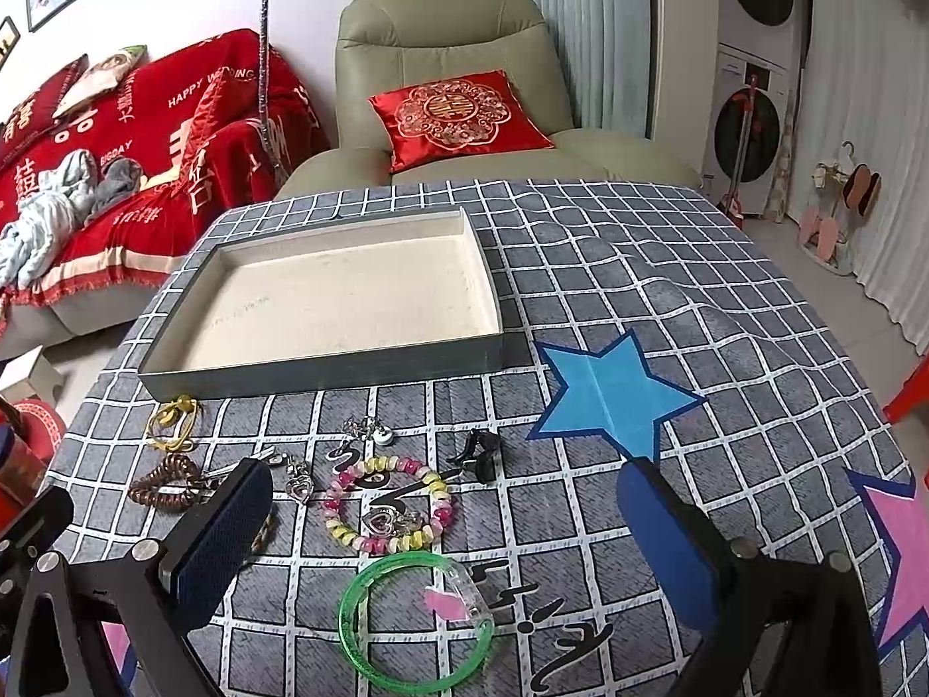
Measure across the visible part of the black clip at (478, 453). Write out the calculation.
Physical size ≈ 2.8 cm
Opposite edges: (469, 471), (491, 431)
Size in pixels = sqrt((491 - 469)^2 + (471 - 431)^2) = 46 px
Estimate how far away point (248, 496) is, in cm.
8.6
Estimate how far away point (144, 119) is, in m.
1.134
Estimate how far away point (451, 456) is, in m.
0.239
